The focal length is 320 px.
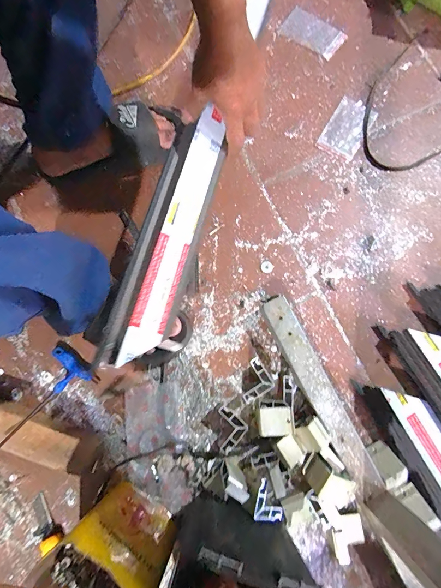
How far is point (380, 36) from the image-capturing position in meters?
0.589

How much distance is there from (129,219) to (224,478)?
42.9 centimetres

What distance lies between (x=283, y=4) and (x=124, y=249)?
57.5cm

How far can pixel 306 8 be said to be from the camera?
619 mm

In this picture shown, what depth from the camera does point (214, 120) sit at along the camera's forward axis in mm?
440

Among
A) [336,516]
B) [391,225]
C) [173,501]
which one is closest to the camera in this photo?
[336,516]

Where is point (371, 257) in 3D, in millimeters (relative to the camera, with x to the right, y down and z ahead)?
(256, -61, 535)

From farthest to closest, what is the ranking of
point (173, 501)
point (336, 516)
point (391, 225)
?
point (391, 225) → point (173, 501) → point (336, 516)

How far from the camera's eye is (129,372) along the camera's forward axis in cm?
50.0

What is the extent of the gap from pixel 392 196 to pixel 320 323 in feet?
0.867

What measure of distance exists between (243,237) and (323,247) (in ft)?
0.452

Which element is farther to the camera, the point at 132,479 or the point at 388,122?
the point at 388,122

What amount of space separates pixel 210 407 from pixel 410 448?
29.8 cm

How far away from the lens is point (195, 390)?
498mm

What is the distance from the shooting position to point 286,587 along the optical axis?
12.29 inches

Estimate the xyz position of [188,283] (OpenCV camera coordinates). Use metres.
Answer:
(-0.053, -0.018, 0.527)

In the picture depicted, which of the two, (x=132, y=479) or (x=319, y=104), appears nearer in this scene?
(x=132, y=479)

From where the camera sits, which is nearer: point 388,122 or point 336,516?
point 336,516

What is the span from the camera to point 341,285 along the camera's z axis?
0.528m

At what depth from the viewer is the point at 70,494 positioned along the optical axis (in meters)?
0.478

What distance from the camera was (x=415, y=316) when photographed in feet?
1.701

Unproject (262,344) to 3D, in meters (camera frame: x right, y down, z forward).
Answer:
(0.069, 0.082, 0.512)

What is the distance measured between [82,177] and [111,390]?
371mm
